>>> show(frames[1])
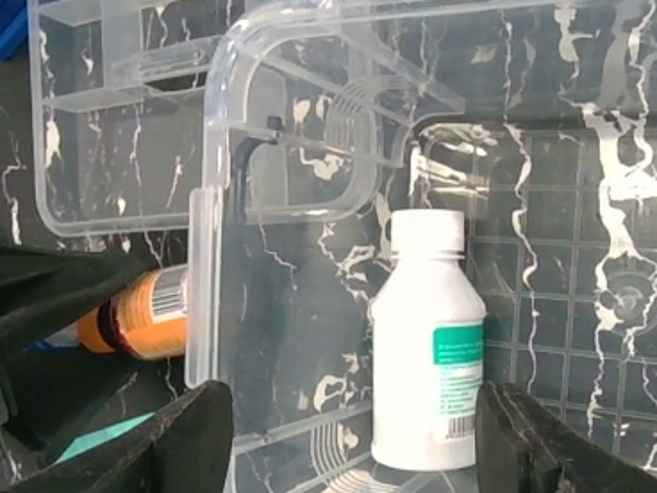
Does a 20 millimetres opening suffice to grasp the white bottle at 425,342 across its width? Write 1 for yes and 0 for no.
0
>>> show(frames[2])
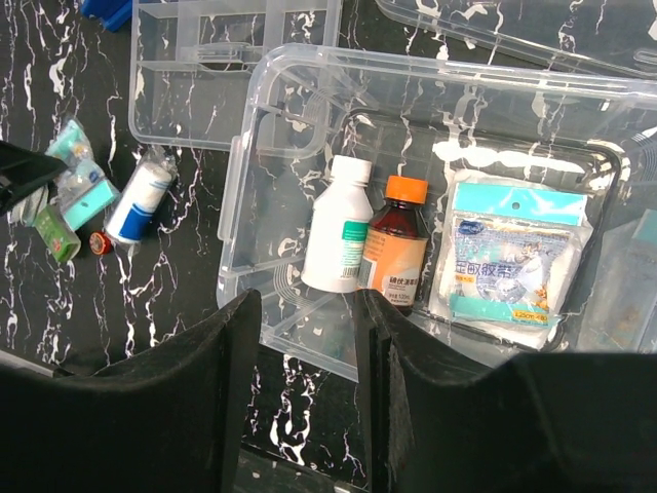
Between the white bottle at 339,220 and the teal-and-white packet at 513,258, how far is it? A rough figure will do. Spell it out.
One hundred twenty millimetres
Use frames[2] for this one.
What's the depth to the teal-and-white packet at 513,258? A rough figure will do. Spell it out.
Two hundred sixty-one millimetres
